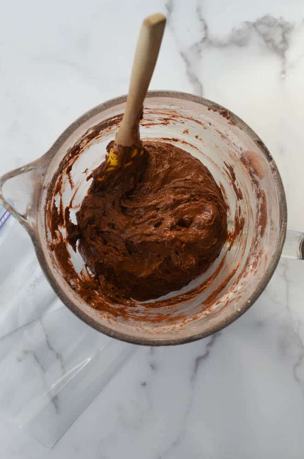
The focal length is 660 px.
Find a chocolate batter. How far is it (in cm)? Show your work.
Position in the image: (151, 223)
Edges: (98, 279), (205, 166)
Span in pixels = sqrt((205 - 98)**2 + (279 - 166)**2) = 156 px
Real span ~ 14.9 cm
Distance = focal length * real span / span in pixels = 660 * 14.9 / 156 = 63.0 cm
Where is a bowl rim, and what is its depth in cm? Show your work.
Position in the image: (233, 312)
Edges: (123, 340), (215, 103)
Span in pixels = sqrt((215 - 123)**2 + (340 - 103)**2) = 254 px
Real span ~ 22.2 cm
Distance = focal length * real span / span in pixels = 660 * 22.2 / 254 = 57.7 cm
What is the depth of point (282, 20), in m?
0.722
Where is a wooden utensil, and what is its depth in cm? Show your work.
Position in the image: (141, 78)
Edges: (124, 146), (156, 13)
Span in pixels = sqrt((156 - 124)**2 + (146 - 13)**2) = 137 px
Real span ~ 10.4 cm
Distance = focal length * real span / span in pixels = 660 * 10.4 / 137 = 50.1 cm
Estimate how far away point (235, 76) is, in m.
0.717
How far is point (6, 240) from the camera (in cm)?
71.8
